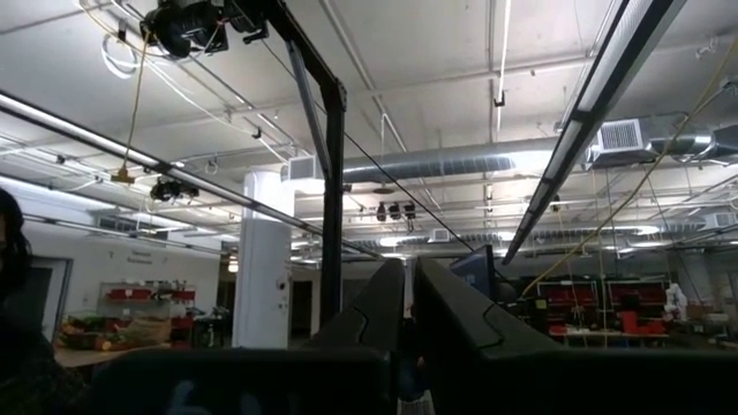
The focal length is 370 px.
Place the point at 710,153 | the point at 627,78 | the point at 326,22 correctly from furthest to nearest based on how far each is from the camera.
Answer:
the point at 710,153
the point at 326,22
the point at 627,78

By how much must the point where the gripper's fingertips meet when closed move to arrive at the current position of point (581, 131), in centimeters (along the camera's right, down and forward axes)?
(125.9, -50.5, 216.2)

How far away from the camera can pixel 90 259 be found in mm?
5035

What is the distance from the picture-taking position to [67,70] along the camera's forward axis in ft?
9.133

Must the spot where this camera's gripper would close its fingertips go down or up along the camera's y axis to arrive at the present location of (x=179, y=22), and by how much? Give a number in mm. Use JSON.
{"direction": "up", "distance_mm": 1124}

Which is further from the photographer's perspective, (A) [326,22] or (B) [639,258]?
(B) [639,258]

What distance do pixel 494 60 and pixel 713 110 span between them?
223.5 centimetres

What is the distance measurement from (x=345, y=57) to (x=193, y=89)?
1358mm

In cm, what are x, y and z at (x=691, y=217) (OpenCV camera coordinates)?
(425.2, 7.8, 495.6)

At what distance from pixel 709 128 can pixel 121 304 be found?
7.192 metres

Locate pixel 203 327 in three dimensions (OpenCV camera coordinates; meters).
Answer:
(-2.421, 1.652, 5.263)

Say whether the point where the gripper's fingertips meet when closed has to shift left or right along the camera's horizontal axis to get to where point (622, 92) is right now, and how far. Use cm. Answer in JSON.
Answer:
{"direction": "right", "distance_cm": 122.0}

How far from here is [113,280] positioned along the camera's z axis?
5157mm

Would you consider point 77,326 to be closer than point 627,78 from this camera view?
No

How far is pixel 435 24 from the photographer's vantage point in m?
2.508

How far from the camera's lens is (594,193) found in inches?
192.15

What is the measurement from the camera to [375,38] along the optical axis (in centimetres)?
263.5

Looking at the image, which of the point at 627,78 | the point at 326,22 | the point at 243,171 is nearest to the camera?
the point at 627,78

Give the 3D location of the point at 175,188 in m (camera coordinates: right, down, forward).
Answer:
(-2.499, -0.289, 4.677)

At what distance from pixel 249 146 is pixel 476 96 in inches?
96.36

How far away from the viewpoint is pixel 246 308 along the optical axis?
389.1cm

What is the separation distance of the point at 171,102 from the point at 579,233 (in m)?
5.214

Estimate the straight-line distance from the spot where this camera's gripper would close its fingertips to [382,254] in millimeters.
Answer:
5403

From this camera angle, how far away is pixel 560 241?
521.9cm

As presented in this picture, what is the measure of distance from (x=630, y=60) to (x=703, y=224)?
4.692m

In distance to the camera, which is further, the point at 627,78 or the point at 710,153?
the point at 710,153

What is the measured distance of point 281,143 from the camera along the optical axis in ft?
13.277
